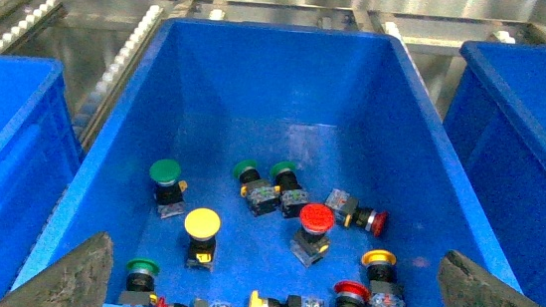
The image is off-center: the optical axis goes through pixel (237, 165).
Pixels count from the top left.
<question>xyz of the green-capped buttons relative to the camera, in centimetres, axes x right, y up, z backward.</question>
<answer>(-9.2, -0.9, -51.1)</answer>
